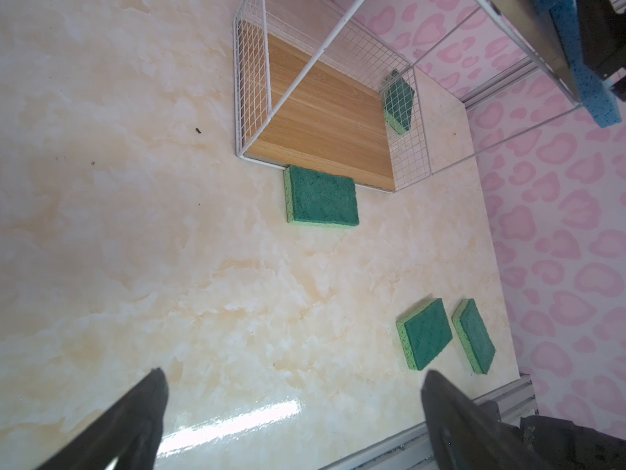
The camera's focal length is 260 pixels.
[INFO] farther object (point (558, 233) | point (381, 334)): Point (558, 233).
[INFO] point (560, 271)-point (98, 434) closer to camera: Point (98, 434).
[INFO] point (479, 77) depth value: 77.1 centimeters.
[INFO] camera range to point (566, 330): 64.8 centimeters.
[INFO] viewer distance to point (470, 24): 62.9 centimeters.
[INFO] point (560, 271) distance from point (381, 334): 54.9 centimeters.
